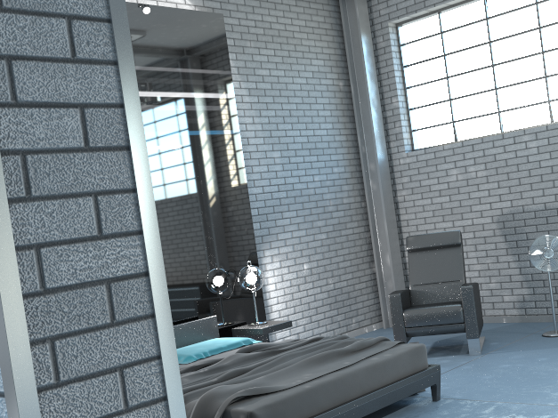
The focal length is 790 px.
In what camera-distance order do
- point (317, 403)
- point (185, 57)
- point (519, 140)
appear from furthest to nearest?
1. point (519, 140)
2. point (185, 57)
3. point (317, 403)

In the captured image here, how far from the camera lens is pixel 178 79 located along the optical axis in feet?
23.8

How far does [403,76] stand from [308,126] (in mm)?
1409

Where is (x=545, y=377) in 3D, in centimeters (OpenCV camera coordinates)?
(198, 125, 588)

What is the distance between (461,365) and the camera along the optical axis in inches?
264

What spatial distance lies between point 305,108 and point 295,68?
1.46 ft

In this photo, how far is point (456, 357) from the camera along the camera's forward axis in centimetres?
703

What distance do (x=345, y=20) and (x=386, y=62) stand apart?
69 centimetres

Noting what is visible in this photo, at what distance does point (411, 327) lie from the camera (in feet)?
23.6

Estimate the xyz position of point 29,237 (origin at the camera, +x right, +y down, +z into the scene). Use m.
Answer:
(-0.38, 0.04, 1.18)

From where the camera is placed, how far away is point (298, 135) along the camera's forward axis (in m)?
8.65

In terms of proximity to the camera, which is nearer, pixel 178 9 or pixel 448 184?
pixel 178 9

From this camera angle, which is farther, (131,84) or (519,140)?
(519,140)

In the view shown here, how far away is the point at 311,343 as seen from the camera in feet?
19.1

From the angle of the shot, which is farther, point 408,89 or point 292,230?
point 408,89

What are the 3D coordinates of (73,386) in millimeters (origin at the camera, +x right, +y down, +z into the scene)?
(-319, 276, 1200)

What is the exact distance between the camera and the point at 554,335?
7.39m

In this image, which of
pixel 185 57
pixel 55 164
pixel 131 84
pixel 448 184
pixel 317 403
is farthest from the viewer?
pixel 448 184

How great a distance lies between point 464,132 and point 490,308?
1961 millimetres

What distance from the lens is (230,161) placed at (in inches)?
300

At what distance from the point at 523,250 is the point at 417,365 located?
11.0 ft

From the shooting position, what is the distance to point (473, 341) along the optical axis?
703 centimetres

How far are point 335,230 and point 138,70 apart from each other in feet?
10.2
